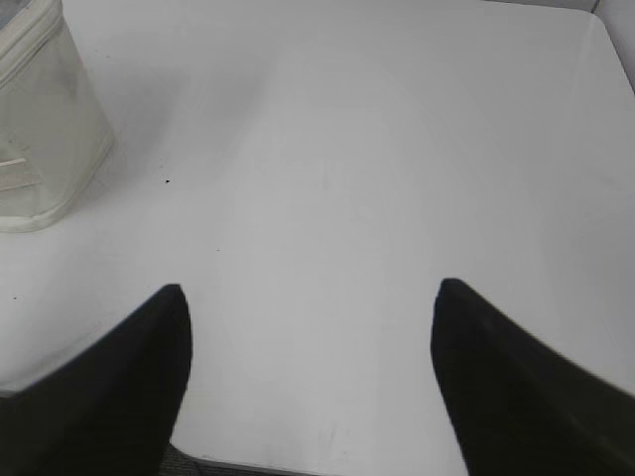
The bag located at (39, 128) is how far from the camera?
About 34.3 cm from the camera.

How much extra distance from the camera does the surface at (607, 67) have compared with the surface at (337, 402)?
22.4 cm, approximately.

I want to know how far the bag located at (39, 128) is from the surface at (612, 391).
Just about 37.2 cm.

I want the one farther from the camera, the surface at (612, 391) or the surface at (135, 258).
That's the surface at (135, 258).

